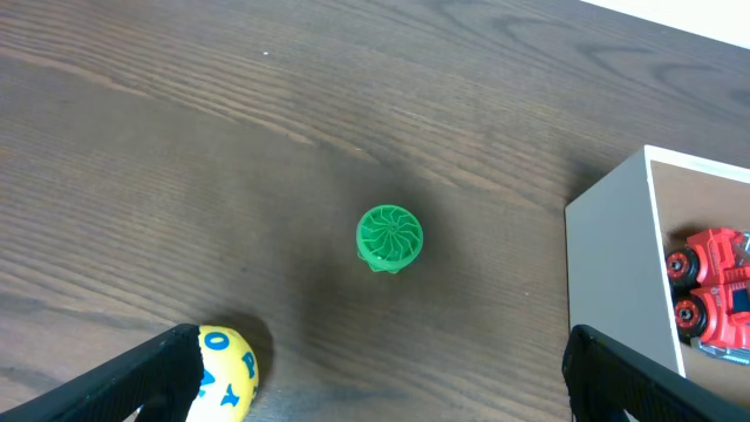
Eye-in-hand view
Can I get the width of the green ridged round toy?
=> About 5.4 cm across.
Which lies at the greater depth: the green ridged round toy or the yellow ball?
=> Farther: the green ridged round toy
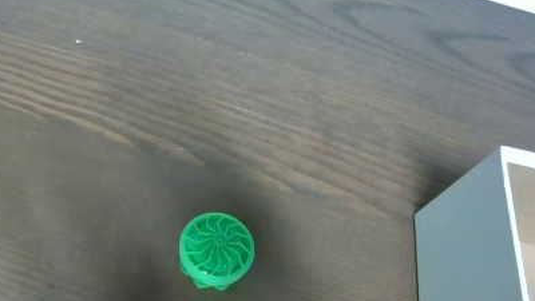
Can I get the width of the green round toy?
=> About 5.1 cm across.
